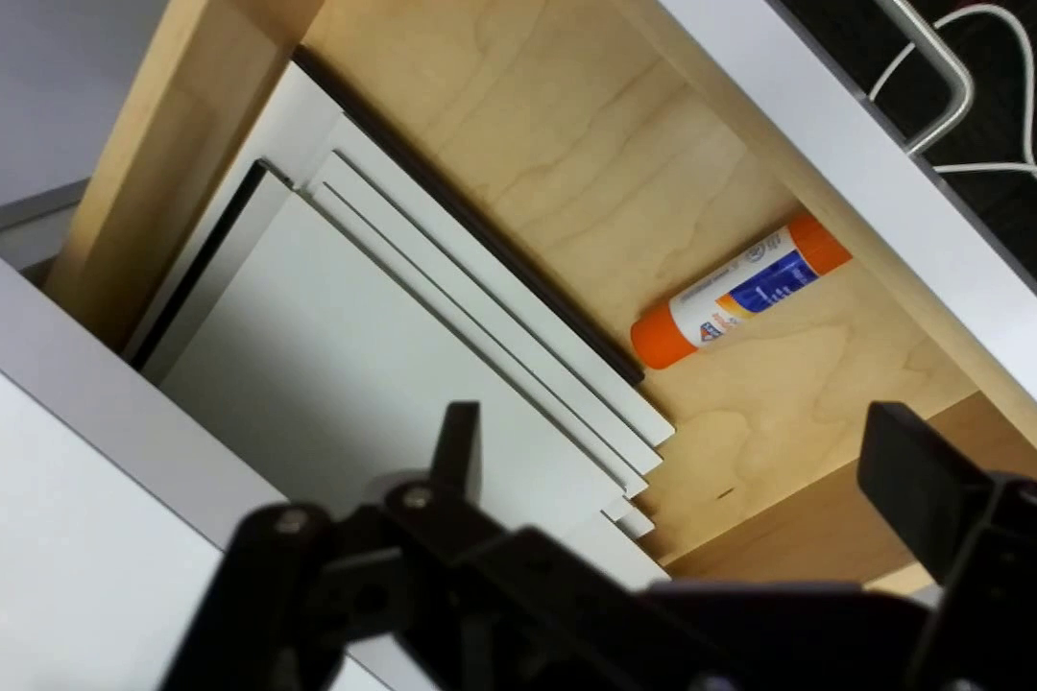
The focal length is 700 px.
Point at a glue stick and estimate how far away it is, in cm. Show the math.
Location: (796, 255)
Endpoints: (720, 266), (751, 317)
Apparent size = sqrt((751 - 720)^2 + (317 - 266)^2) = 60 px
Physical size: about 2.4 cm
Depth = focal length * physical size / apparent size = 700 * 2.4 / 60 = 28.0 cm
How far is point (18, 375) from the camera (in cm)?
26.9
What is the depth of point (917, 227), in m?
0.186
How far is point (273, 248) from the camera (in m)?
0.352
